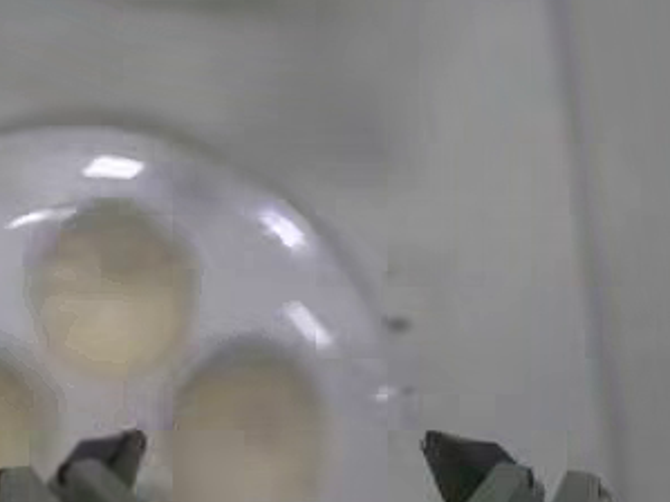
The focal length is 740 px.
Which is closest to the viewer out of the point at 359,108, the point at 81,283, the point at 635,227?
the point at 81,283

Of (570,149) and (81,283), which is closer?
(81,283)

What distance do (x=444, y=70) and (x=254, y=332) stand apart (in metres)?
0.188

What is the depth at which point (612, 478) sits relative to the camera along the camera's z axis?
1.392ft

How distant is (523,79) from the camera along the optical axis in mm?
449

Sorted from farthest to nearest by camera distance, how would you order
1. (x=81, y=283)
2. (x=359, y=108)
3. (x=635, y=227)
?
1. (x=635, y=227)
2. (x=359, y=108)
3. (x=81, y=283)

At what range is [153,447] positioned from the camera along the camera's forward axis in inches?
13.22

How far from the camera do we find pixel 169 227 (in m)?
0.354

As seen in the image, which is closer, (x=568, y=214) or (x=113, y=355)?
(x=113, y=355)

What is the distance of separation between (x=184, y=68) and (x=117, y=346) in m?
0.145

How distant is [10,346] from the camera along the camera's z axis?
0.319 m

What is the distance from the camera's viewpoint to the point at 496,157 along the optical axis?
432 millimetres

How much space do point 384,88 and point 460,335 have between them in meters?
0.141

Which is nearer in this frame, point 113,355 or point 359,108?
point 113,355

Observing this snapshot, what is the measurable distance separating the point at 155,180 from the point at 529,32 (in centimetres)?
24.6

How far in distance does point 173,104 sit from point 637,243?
0.284m

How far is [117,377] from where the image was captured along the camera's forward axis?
0.335 meters

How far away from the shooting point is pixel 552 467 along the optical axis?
1.343 feet

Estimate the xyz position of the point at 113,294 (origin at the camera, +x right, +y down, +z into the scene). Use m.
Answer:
(-0.106, 0.021, 0.340)

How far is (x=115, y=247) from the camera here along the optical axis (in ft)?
1.127

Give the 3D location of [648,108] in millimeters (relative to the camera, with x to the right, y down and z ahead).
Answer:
(191, -87, 479)

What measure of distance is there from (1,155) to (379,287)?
0.655 feet

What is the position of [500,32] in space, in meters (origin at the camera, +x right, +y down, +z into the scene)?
(0.096, -0.128, 0.449)
